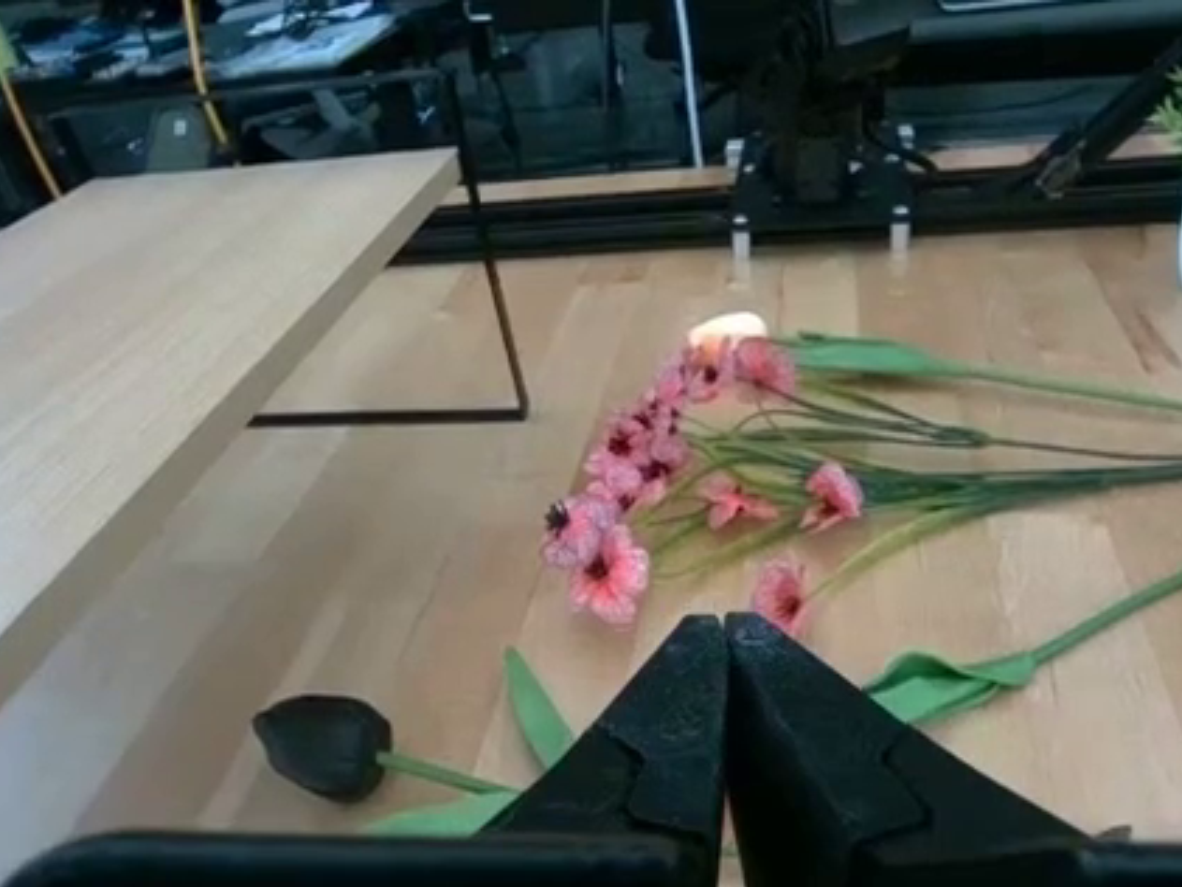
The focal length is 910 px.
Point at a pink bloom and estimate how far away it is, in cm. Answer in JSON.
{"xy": [610, 576], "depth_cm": 34.5}
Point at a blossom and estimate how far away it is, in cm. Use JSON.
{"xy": [731, 503], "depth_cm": 38.9}
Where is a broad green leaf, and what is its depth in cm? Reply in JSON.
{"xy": [537, 714], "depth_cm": 32.8}
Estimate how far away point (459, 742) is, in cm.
32.9
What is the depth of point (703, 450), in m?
0.418
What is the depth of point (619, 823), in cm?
6.2
